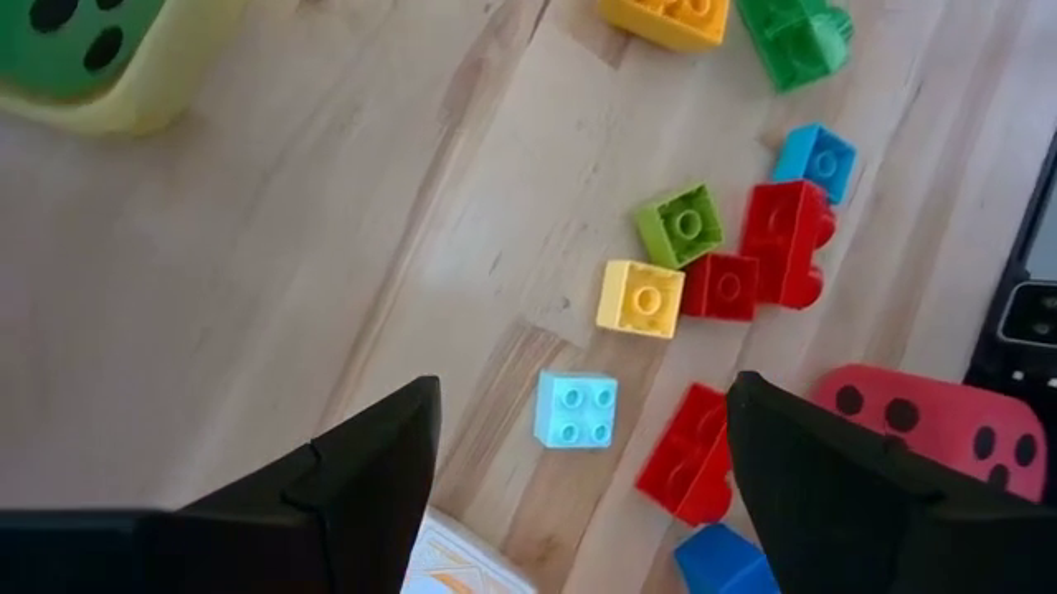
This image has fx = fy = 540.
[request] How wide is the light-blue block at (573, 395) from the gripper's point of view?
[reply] 3.5 cm
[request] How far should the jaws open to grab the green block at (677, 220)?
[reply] 3.8 cm
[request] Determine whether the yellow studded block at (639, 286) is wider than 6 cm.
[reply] no
